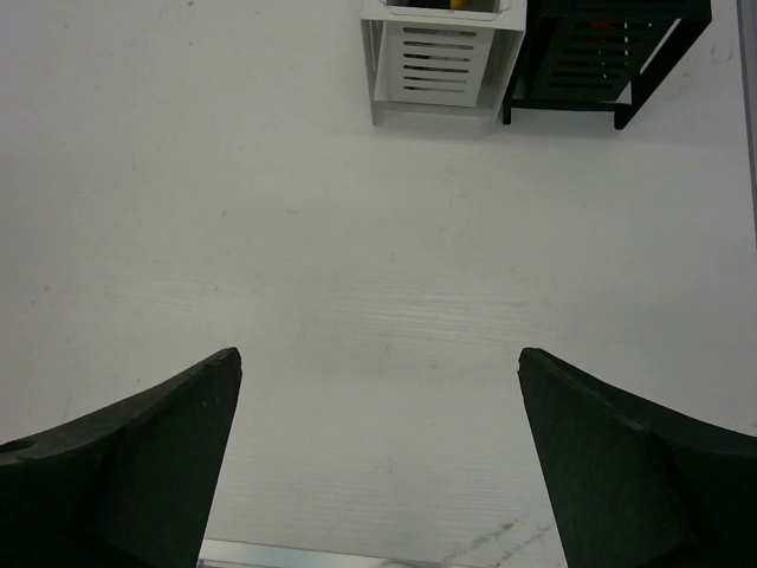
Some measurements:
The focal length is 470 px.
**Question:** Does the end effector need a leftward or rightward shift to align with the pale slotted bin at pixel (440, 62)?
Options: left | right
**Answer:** right

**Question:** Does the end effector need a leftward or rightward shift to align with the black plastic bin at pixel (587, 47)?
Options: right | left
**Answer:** right

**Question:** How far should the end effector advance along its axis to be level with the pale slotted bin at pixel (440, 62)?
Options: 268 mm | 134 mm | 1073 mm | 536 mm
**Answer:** 268 mm

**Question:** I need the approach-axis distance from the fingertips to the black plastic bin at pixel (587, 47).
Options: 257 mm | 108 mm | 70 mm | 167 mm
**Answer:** 257 mm

